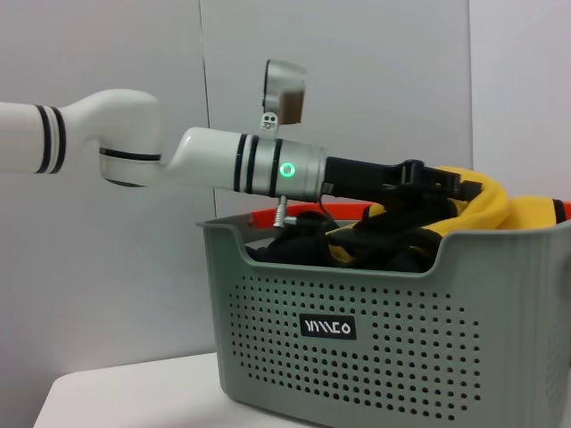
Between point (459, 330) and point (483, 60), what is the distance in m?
0.473

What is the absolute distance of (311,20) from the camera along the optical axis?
0.731 metres

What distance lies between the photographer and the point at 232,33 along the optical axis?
70.7cm

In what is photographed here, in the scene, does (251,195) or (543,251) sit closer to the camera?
(543,251)

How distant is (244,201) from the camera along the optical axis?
0.735m

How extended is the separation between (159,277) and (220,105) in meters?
0.241

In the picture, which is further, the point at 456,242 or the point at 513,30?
the point at 513,30

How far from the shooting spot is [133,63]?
0.679m

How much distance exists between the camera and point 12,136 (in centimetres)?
39.5

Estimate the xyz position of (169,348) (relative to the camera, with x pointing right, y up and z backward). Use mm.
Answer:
(-161, -176, -719)

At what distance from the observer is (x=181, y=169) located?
472 mm

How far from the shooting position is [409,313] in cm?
44.2

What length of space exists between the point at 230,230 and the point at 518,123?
410 mm

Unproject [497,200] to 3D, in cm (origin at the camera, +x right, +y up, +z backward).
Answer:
(19.3, 1.5, -51.0)

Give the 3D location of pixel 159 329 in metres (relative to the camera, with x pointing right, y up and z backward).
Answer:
(-0.174, -0.150, -0.714)

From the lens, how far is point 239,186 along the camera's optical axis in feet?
1.576

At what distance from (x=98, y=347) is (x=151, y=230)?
0.533ft

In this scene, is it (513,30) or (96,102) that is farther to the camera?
(513,30)

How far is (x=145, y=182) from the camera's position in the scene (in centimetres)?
46.7

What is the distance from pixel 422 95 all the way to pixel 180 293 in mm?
439

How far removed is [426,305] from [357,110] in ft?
1.294
